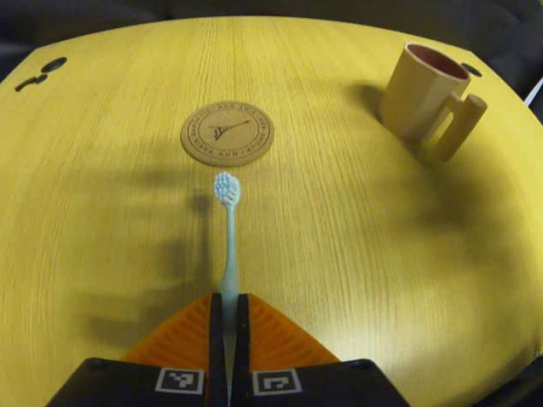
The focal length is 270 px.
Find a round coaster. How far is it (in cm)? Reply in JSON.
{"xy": [228, 132], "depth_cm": 25.5}
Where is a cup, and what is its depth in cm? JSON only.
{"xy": [428, 81], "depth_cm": 18.9}
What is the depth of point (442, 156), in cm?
22.4
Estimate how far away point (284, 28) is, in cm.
40.9
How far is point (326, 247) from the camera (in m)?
0.185
